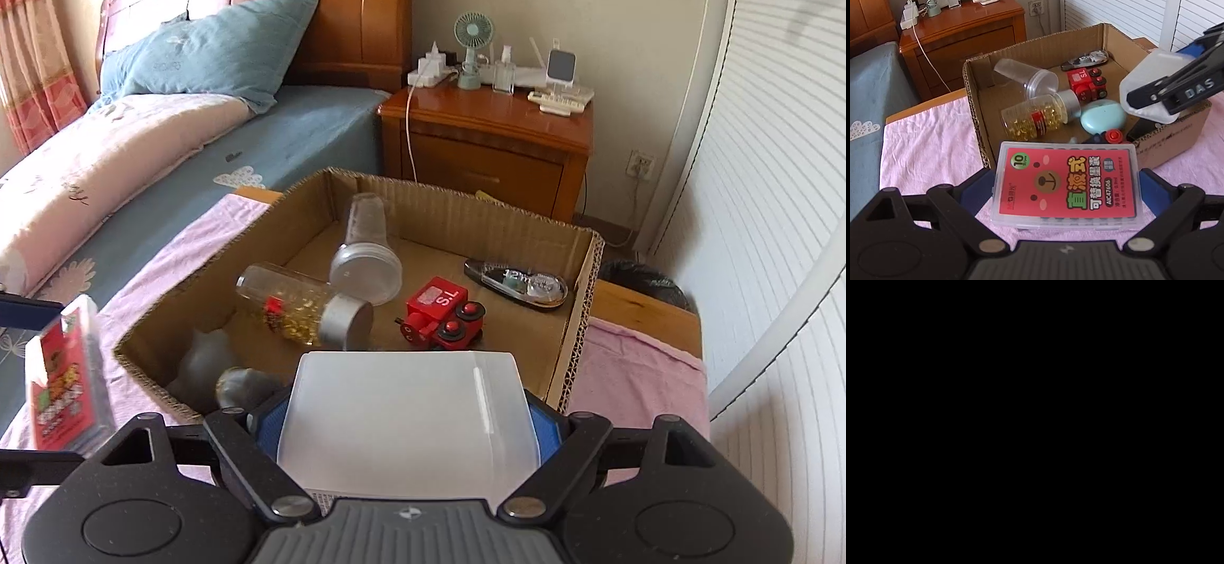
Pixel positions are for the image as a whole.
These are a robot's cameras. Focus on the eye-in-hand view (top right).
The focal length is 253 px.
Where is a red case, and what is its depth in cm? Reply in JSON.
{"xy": [1066, 182], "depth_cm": 13.7}
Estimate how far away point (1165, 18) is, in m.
0.659
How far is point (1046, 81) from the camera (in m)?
0.325
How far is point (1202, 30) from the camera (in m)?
0.564
